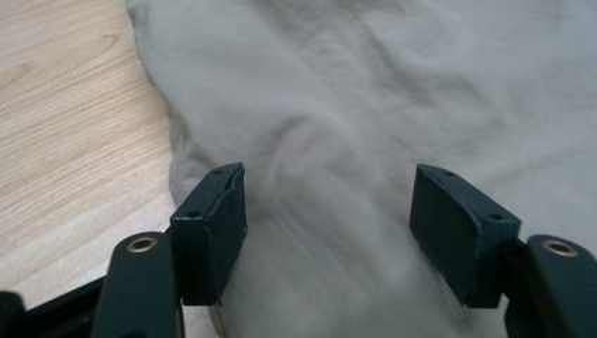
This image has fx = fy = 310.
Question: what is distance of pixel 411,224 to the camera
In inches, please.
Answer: 3.7

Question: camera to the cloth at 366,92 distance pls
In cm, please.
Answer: 12.0

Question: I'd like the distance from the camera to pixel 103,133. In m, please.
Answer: 0.129

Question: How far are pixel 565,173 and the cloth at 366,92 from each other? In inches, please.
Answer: 2.8

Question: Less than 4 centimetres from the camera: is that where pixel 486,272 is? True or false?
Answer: false

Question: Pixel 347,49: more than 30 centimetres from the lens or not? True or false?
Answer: false

